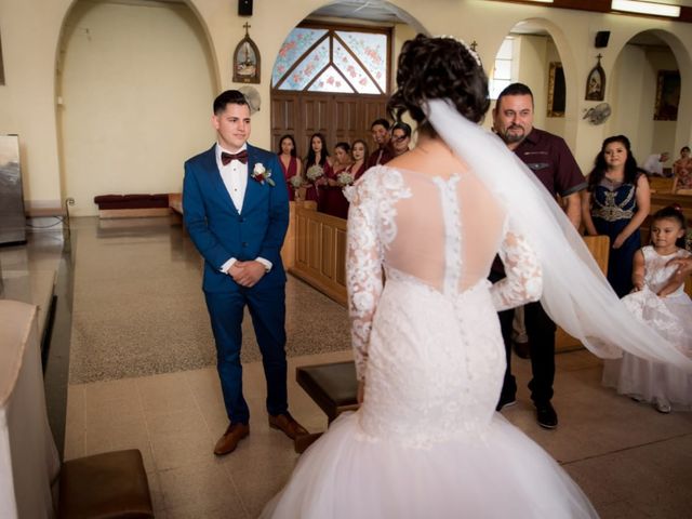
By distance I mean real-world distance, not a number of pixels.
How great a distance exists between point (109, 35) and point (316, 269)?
826 centimetres

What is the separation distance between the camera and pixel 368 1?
38.8 ft

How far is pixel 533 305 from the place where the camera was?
352 centimetres

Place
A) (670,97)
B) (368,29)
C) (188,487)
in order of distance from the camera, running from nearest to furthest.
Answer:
(188,487) → (368,29) → (670,97)

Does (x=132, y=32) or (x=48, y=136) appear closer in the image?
(x=48, y=136)

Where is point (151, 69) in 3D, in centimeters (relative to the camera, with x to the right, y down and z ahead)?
(-397, -388, 1290)

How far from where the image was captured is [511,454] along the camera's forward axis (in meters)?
1.74

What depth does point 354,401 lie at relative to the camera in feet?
8.54

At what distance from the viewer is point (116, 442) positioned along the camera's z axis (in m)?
3.34

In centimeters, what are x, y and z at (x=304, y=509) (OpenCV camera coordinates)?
(-11, 68, 171)

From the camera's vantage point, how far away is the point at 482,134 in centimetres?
172

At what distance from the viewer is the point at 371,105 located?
45.9 ft

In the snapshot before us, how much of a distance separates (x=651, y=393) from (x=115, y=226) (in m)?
9.83

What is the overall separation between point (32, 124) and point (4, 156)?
0.95 metres

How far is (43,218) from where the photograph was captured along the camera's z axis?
10.1 m

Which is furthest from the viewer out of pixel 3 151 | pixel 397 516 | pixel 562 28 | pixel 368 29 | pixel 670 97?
pixel 670 97

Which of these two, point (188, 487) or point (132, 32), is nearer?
point (188, 487)

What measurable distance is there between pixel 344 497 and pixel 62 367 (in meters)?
3.49

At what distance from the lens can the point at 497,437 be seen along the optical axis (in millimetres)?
1772

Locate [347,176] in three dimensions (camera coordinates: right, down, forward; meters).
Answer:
(0.02, -0.93, 7.07)

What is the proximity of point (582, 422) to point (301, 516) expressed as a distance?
241 cm

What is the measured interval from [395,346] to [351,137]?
12.7 metres

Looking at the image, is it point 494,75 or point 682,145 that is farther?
point 494,75
